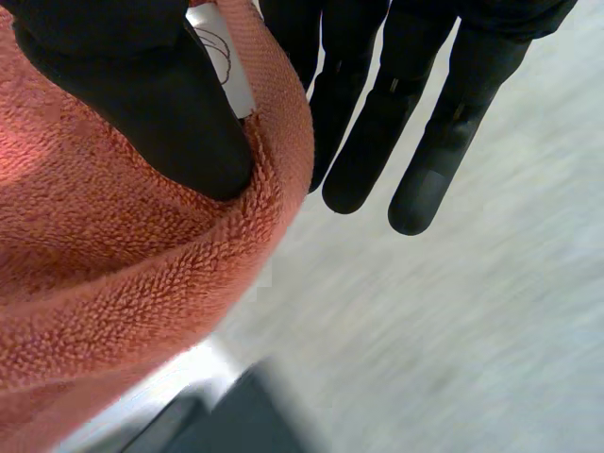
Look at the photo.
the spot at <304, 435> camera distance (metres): 0.355
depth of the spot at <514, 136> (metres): 0.537
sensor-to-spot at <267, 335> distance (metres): 0.604
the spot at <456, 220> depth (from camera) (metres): 0.557
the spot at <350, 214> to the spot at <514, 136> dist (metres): 0.264
